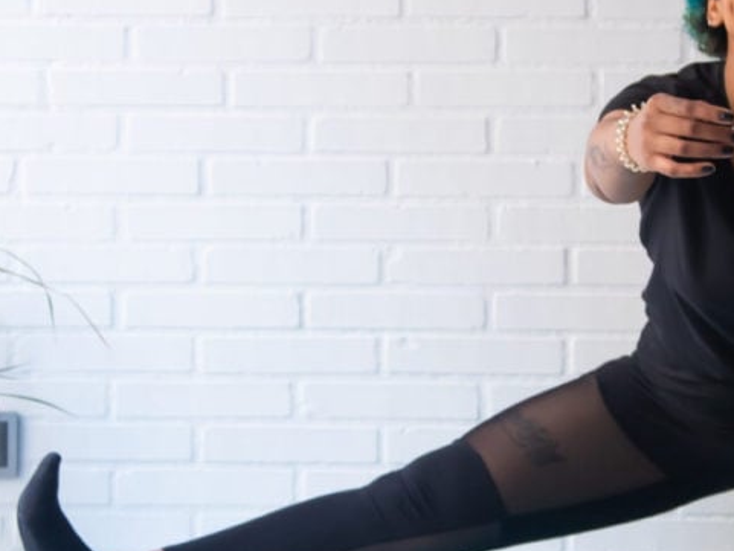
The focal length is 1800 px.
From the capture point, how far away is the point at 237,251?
141 inches

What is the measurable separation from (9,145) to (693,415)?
4.99 ft

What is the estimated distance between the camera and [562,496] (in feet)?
9.58

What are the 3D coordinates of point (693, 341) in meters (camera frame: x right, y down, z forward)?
(0.52, 0.10, 2.85)

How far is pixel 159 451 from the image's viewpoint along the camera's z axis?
359 centimetres

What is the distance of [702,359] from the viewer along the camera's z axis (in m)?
2.84

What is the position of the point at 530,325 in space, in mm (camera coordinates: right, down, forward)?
(319, 99, 3517)

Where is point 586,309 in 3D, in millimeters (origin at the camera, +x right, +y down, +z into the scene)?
(429, 66, 3504)

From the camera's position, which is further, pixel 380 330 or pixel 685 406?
pixel 380 330

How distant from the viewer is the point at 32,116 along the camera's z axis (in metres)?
3.62

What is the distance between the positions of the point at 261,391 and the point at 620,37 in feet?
3.25

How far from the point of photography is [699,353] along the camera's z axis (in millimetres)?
2844

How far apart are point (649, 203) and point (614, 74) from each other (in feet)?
2.14

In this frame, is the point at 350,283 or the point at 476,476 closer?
the point at 476,476

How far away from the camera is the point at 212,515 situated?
11.7 feet

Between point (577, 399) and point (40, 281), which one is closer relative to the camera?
point (577, 399)

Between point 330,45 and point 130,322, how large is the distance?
68 cm

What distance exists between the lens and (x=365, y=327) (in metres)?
3.56

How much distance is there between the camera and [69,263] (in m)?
3.62

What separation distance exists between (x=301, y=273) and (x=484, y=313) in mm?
370

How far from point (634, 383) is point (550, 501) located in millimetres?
241
